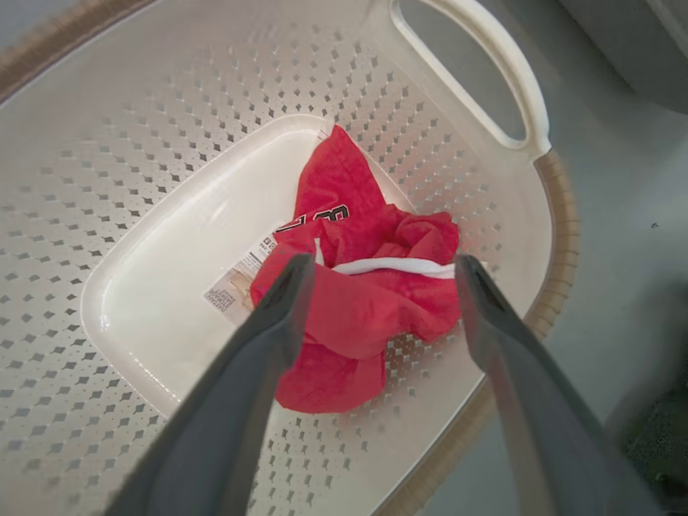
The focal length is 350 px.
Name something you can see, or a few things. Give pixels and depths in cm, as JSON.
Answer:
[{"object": "shorts", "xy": [353, 314], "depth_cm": 19.3}, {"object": "label sticker", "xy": [236, 287], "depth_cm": 29.2}]

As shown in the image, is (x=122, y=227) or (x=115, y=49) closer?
(x=115, y=49)

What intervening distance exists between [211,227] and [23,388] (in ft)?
0.49

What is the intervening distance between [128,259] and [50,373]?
85 millimetres

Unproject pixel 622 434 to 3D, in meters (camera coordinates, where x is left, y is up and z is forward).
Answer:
(-0.278, -0.178, 0.324)

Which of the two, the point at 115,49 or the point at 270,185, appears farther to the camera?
the point at 270,185

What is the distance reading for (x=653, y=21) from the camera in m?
0.24

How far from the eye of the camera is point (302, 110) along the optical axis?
27.4 centimetres

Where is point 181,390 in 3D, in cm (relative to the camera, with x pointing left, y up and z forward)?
(11.8, -9.7, 26.8)

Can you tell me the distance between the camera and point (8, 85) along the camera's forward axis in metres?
0.13

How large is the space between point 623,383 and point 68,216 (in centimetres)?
49.2

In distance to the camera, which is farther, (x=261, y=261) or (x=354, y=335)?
(x=261, y=261)

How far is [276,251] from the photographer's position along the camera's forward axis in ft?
0.89

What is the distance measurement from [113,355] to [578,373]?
408mm

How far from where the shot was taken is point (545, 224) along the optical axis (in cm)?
18.5

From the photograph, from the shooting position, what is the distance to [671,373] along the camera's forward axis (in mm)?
347

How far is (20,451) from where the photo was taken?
0.543 feet

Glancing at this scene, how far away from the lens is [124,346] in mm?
263
